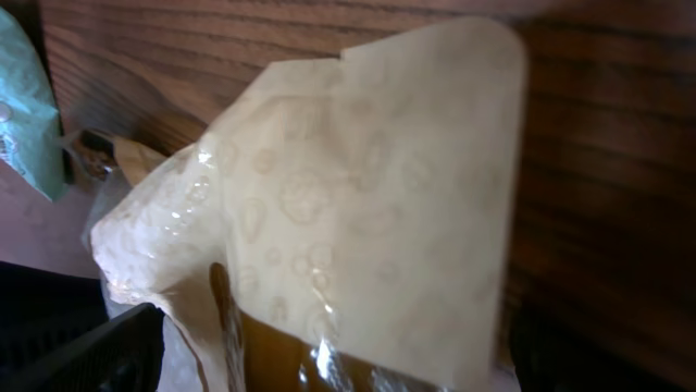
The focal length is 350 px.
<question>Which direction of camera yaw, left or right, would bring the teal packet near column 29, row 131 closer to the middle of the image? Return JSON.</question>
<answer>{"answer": "left"}</answer>
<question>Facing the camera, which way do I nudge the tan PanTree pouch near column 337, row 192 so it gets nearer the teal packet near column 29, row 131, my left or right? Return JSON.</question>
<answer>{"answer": "right"}</answer>
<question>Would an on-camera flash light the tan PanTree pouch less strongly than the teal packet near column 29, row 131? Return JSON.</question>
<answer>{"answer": "no"}</answer>
